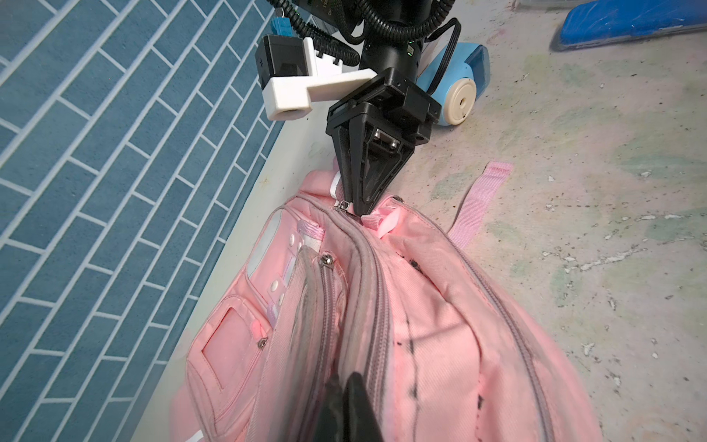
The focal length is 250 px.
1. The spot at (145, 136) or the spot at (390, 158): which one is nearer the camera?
The spot at (390, 158) is closest.
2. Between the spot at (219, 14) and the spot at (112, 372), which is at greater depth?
The spot at (219, 14) is more distant.
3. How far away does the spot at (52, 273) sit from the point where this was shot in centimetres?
Approximately 36.0 cm.
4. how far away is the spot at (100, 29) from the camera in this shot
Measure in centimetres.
I'd estimate 37.6 cm.
